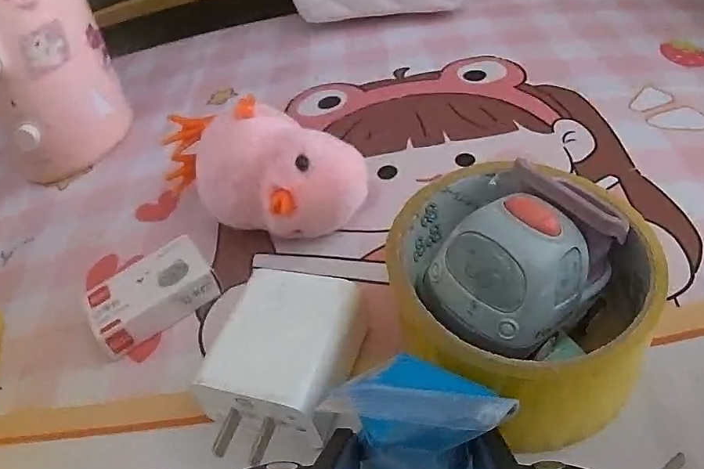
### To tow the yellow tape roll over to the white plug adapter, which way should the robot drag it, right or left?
left

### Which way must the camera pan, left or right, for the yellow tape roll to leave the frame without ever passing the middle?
left

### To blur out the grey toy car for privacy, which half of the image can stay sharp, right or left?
left

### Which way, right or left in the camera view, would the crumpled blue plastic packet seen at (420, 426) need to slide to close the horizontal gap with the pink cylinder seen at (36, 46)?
left

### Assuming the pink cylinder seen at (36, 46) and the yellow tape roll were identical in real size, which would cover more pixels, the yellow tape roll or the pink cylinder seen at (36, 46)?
the yellow tape roll

